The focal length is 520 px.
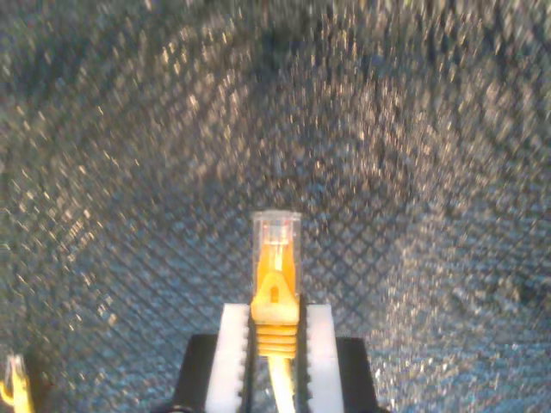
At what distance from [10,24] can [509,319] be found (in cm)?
34.7

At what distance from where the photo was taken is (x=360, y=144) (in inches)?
12.09

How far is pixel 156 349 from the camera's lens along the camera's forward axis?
33.7cm

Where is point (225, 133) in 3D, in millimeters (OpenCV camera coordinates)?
(-33, -42, 313)

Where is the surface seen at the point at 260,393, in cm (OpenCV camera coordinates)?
(-1.4, 12.2, 33.9)

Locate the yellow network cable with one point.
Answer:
(275, 298)

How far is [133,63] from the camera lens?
0.311m

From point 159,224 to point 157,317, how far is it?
0.199 feet

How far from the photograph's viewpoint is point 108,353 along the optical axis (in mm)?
342

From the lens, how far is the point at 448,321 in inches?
12.54

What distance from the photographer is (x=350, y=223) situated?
0.314 meters

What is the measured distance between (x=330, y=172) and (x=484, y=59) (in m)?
0.105

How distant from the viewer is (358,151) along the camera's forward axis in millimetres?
308

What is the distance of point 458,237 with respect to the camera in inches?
12.18

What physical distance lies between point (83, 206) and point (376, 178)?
182 millimetres
